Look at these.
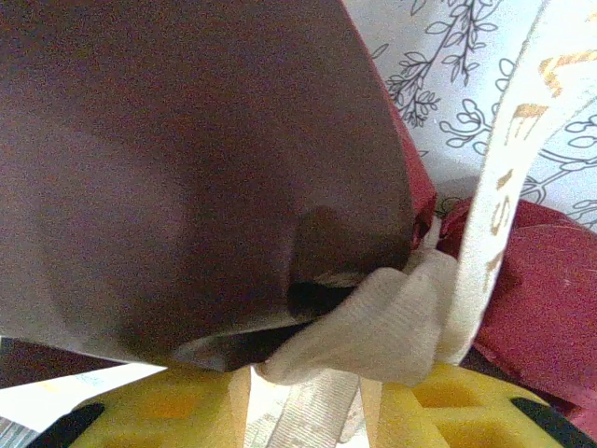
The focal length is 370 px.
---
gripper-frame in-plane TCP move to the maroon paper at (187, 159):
17 mm to the left, 59 mm up.
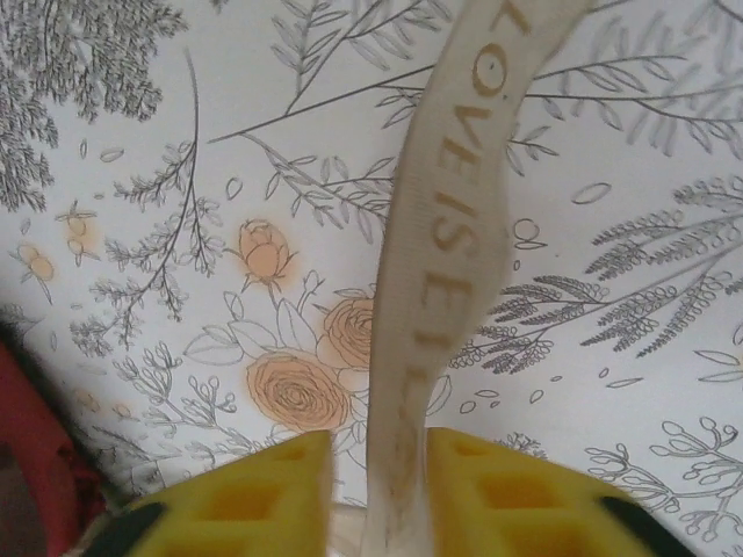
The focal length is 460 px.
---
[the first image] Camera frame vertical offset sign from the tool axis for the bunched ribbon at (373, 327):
Up.
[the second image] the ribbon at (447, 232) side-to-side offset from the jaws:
15 mm to the right.
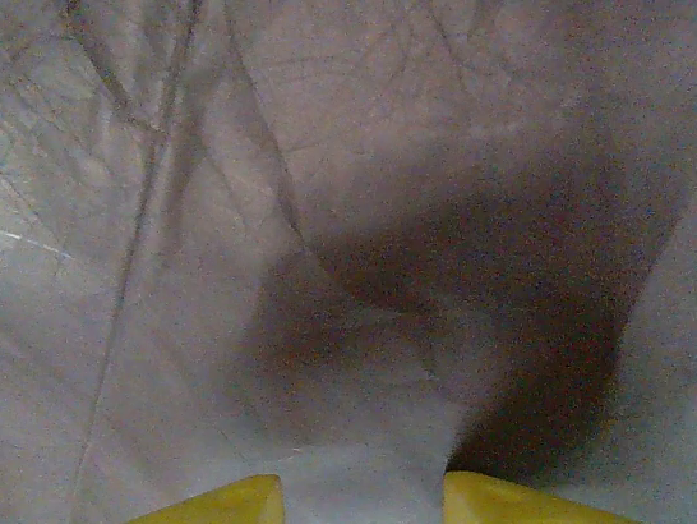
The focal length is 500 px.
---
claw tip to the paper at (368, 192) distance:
58 mm.
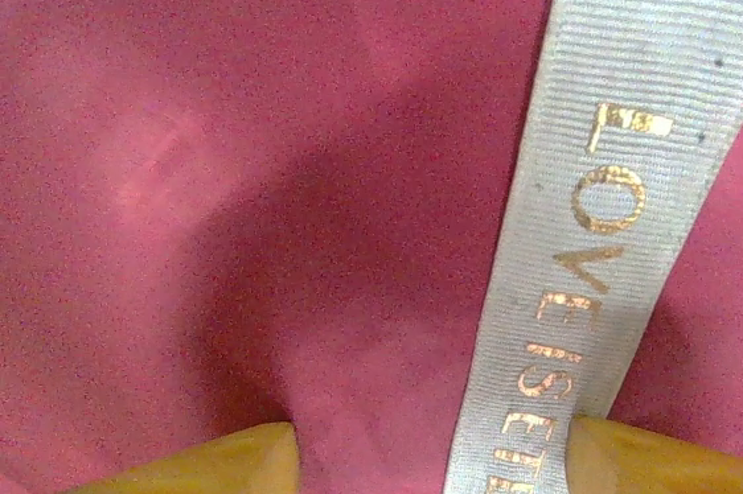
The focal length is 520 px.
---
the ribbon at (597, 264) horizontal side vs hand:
Right.
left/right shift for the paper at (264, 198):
25 mm to the left.
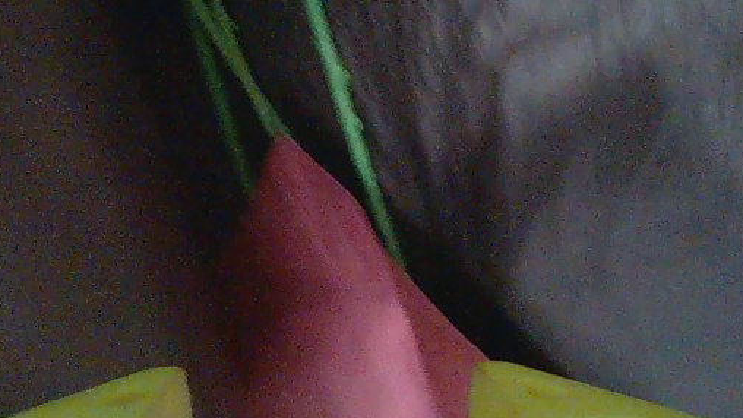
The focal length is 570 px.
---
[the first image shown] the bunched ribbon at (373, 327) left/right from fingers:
12 mm to the right.
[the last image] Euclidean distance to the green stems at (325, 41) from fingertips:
143 mm.
